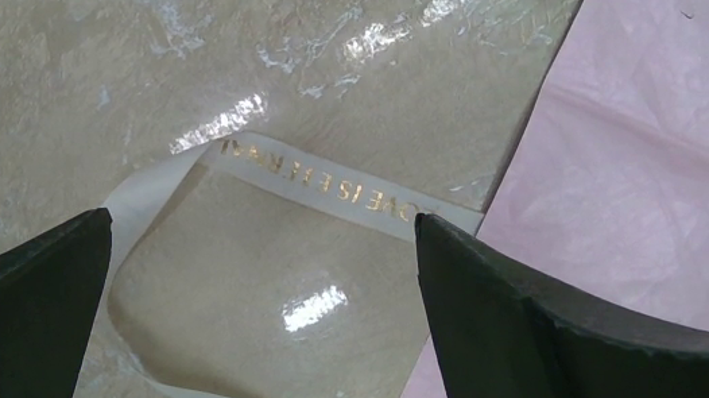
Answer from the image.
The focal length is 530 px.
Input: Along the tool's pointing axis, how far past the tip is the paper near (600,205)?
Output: 61 millimetres.
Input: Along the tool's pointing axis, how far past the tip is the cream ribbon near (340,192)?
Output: 74 millimetres.
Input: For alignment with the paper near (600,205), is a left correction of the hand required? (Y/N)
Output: N.
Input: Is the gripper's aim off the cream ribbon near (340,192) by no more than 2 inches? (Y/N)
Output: N.
